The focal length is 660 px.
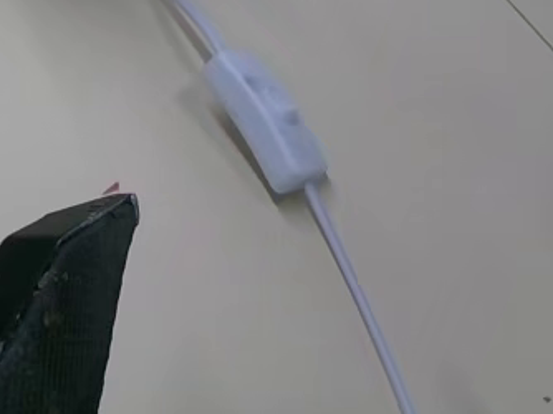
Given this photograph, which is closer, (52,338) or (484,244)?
(52,338)

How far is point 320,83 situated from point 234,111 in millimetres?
55

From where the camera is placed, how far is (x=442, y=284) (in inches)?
9.40

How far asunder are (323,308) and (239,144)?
74 mm

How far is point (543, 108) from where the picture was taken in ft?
0.991

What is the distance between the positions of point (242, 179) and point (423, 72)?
0.109m

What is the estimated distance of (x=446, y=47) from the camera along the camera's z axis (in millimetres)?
313

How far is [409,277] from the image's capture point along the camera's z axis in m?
0.238

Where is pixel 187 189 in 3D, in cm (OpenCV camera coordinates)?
(-3.3, -0.7, 24.4)

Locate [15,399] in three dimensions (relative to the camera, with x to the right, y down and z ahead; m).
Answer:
(-0.025, 0.018, 0.065)

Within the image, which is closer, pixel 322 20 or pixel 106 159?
pixel 106 159

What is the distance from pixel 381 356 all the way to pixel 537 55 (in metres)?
0.190

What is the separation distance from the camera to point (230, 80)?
0.244 metres

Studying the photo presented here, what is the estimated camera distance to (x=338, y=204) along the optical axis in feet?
0.822

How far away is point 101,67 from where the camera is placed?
0.881ft

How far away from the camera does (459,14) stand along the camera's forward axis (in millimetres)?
329

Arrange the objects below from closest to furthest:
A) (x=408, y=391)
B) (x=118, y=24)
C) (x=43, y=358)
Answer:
(x=43, y=358)
(x=408, y=391)
(x=118, y=24)

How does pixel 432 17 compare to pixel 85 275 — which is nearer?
pixel 85 275

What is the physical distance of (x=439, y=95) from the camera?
0.964 ft

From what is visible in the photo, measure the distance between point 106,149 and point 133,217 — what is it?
152 mm

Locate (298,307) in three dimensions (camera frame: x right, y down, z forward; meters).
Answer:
(0.008, 0.034, 0.225)

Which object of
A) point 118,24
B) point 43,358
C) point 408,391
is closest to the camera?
point 43,358
